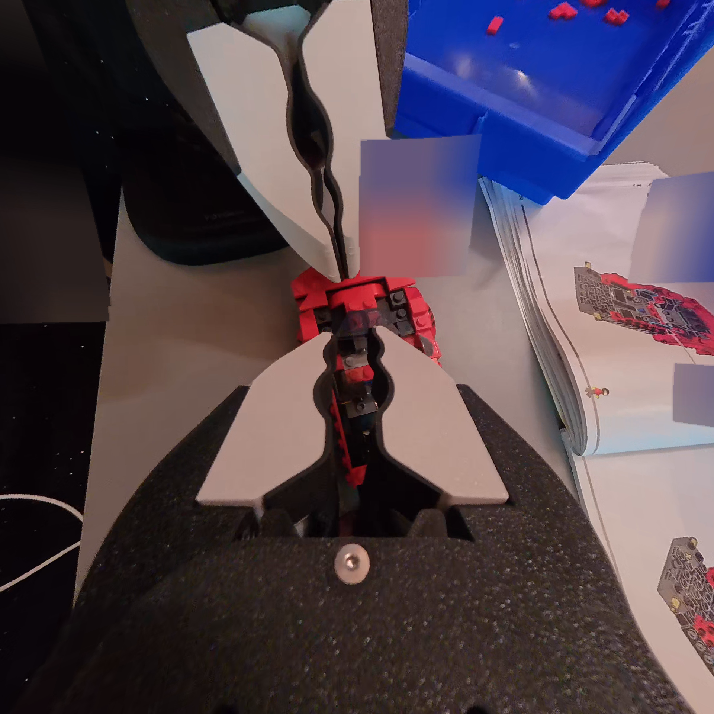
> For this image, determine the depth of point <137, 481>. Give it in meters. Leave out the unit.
0.156
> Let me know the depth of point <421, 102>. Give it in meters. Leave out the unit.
0.180
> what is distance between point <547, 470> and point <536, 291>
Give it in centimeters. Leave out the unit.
15.0
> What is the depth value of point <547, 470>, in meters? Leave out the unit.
0.069
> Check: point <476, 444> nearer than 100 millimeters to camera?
Yes
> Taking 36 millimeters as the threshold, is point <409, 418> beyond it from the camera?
Yes
